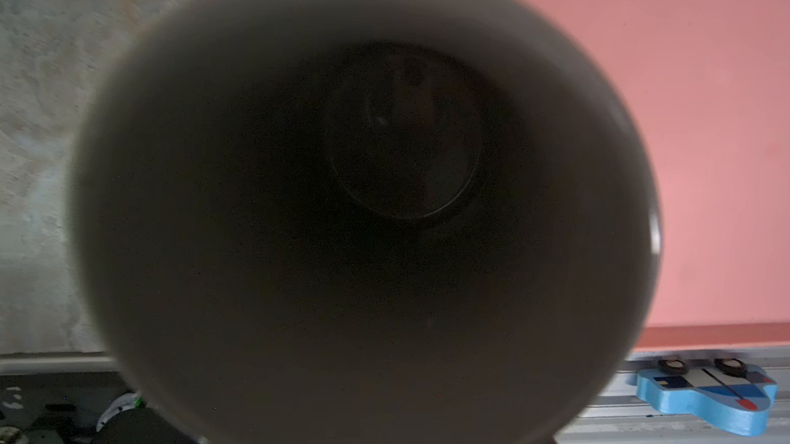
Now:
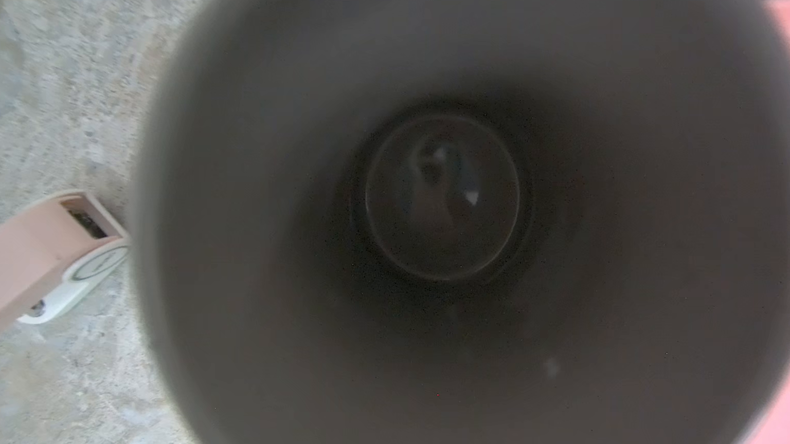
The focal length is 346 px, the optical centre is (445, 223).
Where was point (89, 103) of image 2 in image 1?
out of view
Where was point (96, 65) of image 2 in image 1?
out of view
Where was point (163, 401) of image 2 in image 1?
[63, 127]
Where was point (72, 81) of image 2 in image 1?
out of view
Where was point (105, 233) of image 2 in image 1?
out of view
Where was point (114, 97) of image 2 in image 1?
out of view
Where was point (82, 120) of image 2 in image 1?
out of view
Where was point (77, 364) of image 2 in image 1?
out of view
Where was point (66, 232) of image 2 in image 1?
out of view
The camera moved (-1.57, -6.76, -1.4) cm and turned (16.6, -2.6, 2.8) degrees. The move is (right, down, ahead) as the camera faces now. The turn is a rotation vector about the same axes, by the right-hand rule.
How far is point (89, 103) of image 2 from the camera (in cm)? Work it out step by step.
In image 1: out of view, so can't triangulate
Estimated depth ≈ 14.6 cm
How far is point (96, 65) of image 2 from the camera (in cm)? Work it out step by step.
In image 1: out of view, so can't triangulate
Estimated depth ≈ 14.4 cm
